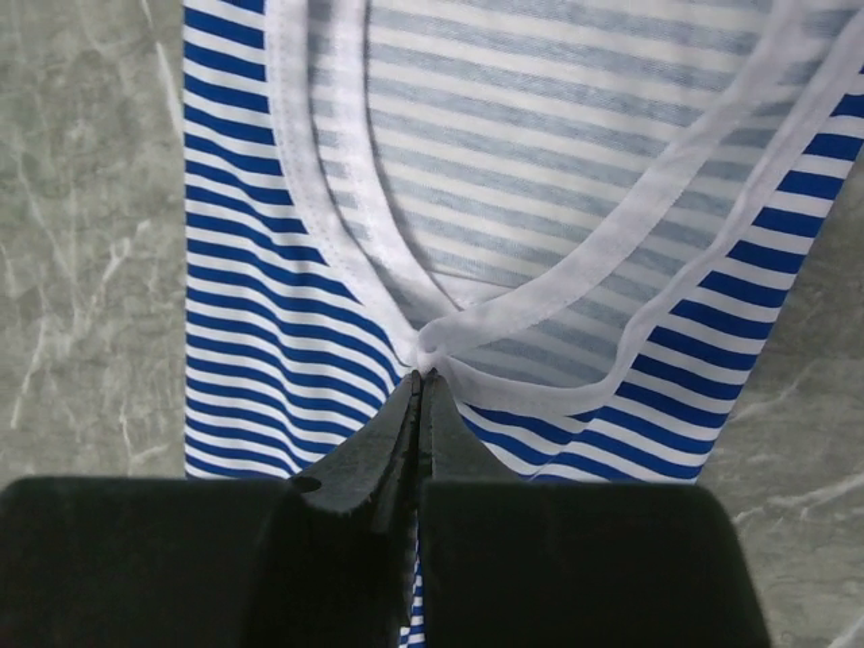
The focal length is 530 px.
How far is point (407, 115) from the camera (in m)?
0.162
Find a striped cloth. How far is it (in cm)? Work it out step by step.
Position in the image: (473, 141)
Edge pixels: (188, 240), (812, 240)
Apparent size = 812 - 188 = 624 px
Real size ≈ 19.6 cm
Distance from the camera = focal length · real size / apparent size = 530 · 19.6 / 624 = 16.6 cm
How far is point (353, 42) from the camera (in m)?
0.157
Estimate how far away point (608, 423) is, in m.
0.171
